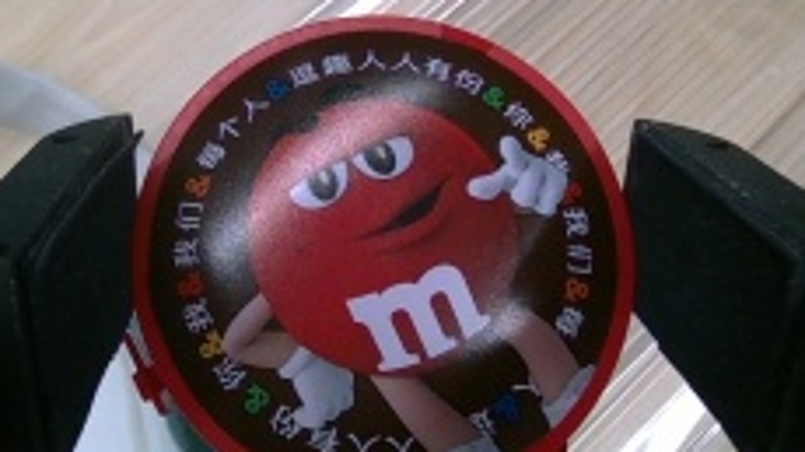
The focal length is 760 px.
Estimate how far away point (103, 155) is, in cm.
9.0
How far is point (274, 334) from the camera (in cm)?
8.5
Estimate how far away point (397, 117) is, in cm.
9.0
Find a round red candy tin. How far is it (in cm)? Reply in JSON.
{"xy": [379, 243], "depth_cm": 8.6}
